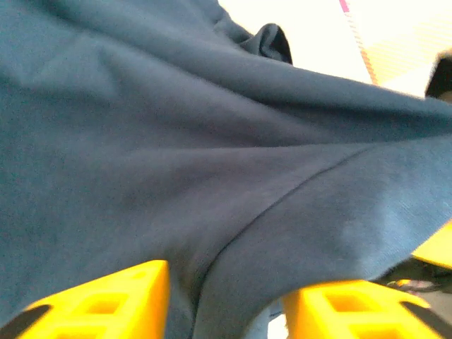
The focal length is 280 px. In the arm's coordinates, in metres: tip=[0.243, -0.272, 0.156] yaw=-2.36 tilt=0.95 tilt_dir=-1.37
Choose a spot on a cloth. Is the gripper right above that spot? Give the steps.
Cloth: at (165, 135)
Spot straight below the gripper: (113, 266)
Offset right in the picture ≈ 0.005 m
Offset up in the picture ≈ 0.075 m
Picture right, in the arm's axes = (cos(yaw), sin(yaw)) = (cos(-2.36), sin(-2.36)) = (-0.710, -0.704)
Picture up, in the arm's axes = (-sin(yaw), cos(yaw)) = (0.704, -0.710)
Move = offset right × picture right + offset up × picture up = 0.005 × (-0.710, -0.704) + 0.075 × (0.704, -0.710) = (0.049, -0.057) m
New position = tip + move = (0.243, -0.272) + (0.049, -0.057) = (0.292, -0.329) m
Length of the move = √(0.049² + (-0.057)²) = 0.075 m
Lined up (within 0.02 m)? 0.075 ≥ 0.02, so no
